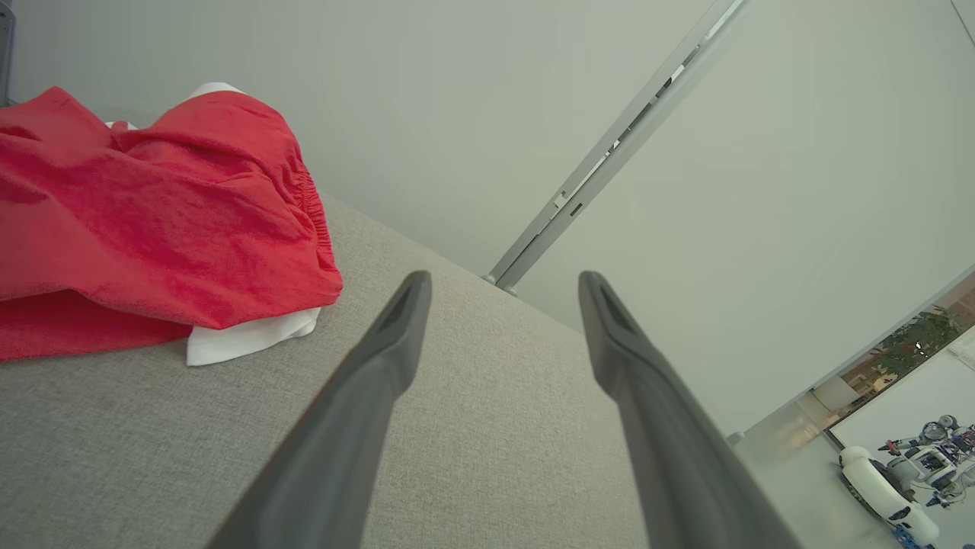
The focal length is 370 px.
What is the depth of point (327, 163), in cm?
73.7
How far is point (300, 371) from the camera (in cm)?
26.2
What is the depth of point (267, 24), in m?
0.610
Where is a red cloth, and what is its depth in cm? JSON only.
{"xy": [164, 233], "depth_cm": 21.1}
